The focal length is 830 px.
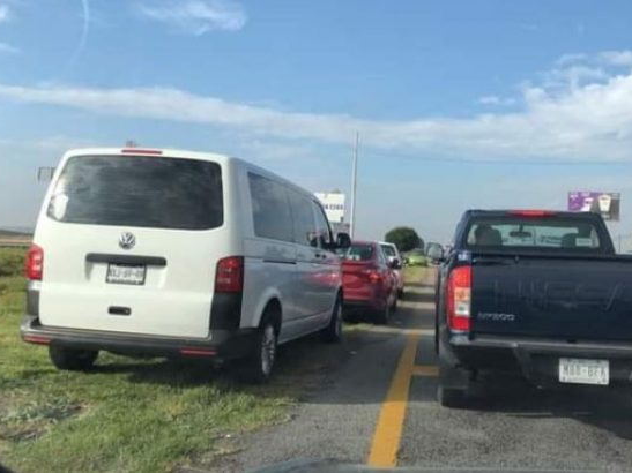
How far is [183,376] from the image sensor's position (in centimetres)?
820

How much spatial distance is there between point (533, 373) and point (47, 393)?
406 centimetres

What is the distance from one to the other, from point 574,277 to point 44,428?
4.10m

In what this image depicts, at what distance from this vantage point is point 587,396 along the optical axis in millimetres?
8227

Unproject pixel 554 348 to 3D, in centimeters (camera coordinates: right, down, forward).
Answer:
(181, 86, 631)

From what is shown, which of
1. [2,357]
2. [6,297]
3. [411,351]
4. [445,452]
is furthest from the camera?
[6,297]

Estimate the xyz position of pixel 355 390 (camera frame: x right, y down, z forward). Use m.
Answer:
(0.39, 1.52, 8.23)

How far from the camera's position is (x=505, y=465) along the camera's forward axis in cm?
558

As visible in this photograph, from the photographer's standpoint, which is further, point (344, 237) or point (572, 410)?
point (344, 237)

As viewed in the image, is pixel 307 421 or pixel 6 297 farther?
pixel 6 297

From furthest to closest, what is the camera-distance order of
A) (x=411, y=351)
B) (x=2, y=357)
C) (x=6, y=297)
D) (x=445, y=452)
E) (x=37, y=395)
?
(x=6, y=297), (x=411, y=351), (x=2, y=357), (x=37, y=395), (x=445, y=452)

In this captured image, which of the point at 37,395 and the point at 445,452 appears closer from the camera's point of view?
the point at 445,452

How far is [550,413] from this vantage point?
735 cm

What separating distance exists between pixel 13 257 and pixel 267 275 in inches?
1518

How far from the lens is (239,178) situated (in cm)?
764

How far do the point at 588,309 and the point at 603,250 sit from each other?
2698 millimetres

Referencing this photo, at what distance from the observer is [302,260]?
9.61 m

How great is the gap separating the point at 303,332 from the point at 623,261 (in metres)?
4.52

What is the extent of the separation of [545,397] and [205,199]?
151 inches

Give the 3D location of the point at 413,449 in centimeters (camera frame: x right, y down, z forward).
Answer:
(69, 152, 595)

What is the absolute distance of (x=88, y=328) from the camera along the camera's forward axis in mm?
7429

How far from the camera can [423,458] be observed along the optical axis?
570 centimetres

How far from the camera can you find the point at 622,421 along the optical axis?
709 cm
